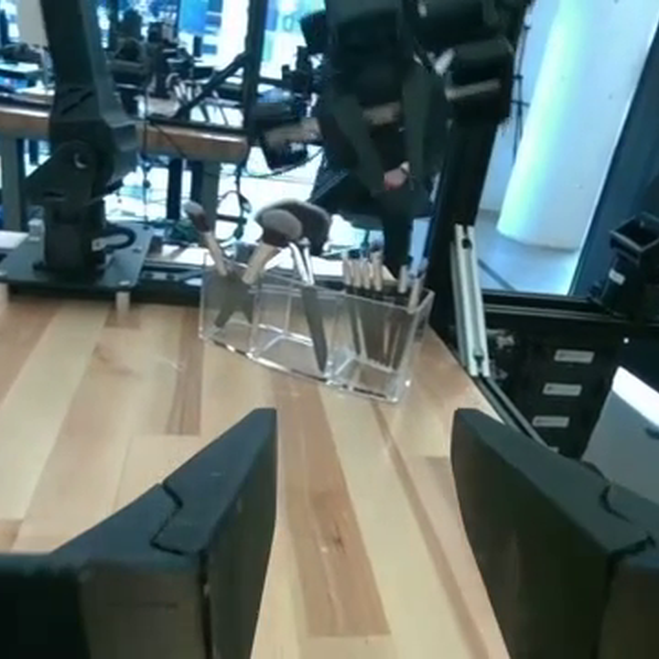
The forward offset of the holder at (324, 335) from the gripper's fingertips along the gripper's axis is 35 centimetres.
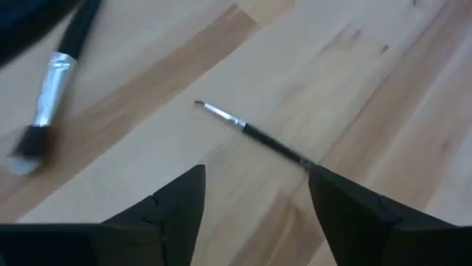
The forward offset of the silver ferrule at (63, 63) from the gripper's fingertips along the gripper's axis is 6 centimetres.
